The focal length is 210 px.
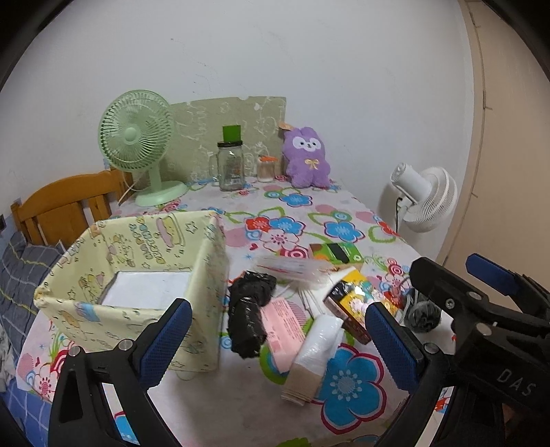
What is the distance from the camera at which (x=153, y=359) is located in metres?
0.06

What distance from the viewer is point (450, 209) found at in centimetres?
56.0

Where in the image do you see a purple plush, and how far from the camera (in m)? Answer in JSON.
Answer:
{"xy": [306, 158], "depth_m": 0.593}

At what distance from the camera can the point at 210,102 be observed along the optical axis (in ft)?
1.83

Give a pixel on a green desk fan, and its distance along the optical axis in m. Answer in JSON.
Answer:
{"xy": [137, 144], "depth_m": 0.388}

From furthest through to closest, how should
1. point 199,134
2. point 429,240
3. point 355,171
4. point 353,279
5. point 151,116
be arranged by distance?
1. point 429,240
2. point 355,171
3. point 199,134
4. point 151,116
5. point 353,279

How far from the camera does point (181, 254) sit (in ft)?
0.85

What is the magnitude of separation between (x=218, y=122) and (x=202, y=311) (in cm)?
64.9

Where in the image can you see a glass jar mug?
(230, 168)

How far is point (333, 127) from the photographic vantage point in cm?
67.1

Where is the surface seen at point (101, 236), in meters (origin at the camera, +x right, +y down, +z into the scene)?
(-0.254, -0.006, 0.228)

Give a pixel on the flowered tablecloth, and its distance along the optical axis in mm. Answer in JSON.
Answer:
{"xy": [347, 381], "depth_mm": 164}

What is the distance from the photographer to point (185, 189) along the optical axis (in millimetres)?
595

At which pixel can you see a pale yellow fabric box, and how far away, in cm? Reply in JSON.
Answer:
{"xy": [130, 261], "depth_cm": 25.5}

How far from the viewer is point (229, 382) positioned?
16.4 centimetres

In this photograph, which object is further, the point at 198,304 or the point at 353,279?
the point at 353,279

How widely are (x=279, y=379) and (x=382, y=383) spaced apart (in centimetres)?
10.4

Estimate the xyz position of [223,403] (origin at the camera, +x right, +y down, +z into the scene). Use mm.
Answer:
(-49, 147, 145)

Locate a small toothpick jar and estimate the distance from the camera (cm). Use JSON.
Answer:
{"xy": [265, 168], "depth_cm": 63.5}

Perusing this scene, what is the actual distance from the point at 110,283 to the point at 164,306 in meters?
0.11

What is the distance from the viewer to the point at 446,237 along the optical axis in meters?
1.03

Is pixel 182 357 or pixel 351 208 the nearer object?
pixel 182 357

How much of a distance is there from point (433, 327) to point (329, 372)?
137 mm
